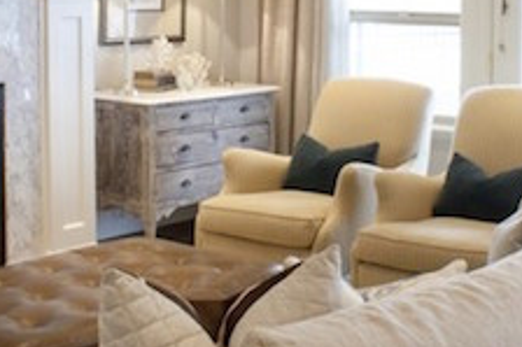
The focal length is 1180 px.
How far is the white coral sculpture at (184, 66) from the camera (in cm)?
603.9
